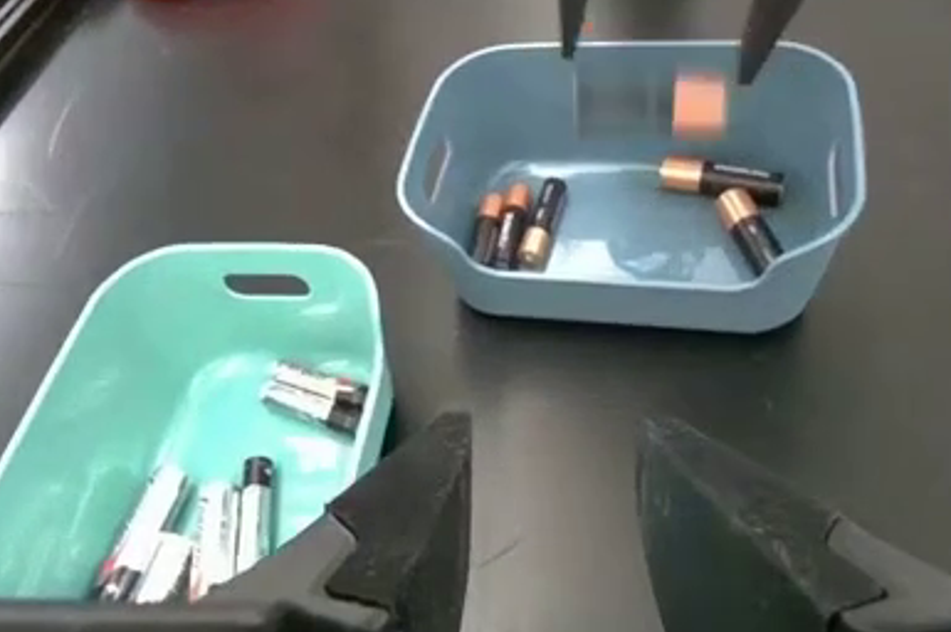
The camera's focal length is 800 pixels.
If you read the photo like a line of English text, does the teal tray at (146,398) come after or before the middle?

before

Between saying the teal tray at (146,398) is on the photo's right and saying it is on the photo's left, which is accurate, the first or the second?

the second

